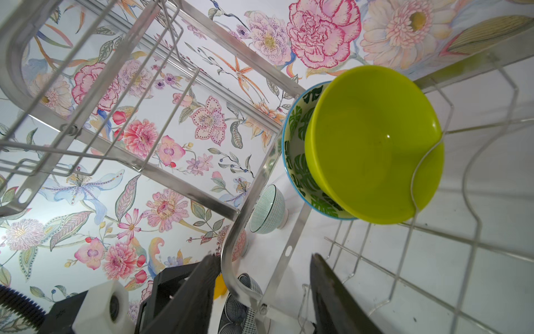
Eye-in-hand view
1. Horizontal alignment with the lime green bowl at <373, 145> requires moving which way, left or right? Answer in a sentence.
The lime green bowl at <373, 145> is positioned to the gripper's right.
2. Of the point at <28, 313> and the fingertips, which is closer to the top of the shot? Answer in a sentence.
The fingertips are closer to the top edge than the point at <28, 313>.
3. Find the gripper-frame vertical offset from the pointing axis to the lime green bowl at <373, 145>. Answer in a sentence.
The TCP, moving up or down in the tool frame to center on the lime green bowl at <373, 145>, needs to go 2.1 centimetres up.
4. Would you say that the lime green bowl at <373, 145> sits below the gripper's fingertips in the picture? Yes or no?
No.
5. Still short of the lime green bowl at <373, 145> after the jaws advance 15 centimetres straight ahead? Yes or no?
No.
